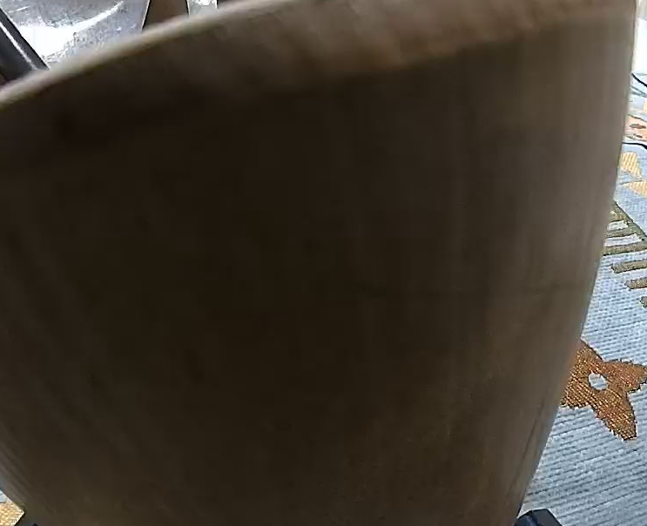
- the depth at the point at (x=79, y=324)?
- The camera is 38 mm from the point at (x=79, y=324).
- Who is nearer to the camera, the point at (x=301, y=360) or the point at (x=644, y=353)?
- The point at (x=301, y=360).
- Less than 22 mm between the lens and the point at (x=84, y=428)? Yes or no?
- no
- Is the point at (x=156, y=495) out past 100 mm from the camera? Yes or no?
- no
